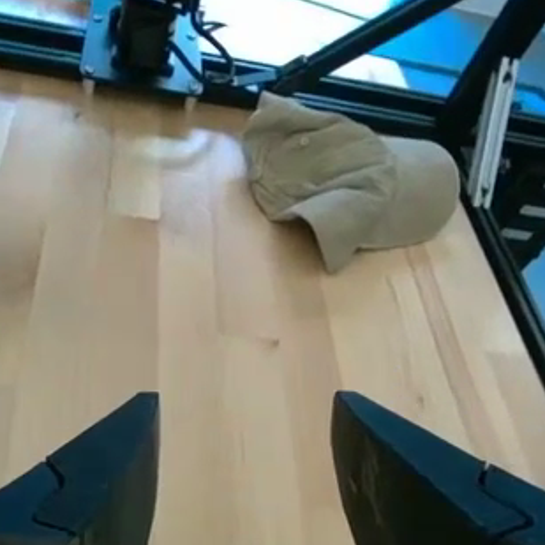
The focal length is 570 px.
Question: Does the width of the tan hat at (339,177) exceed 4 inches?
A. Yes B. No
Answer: A. Yes

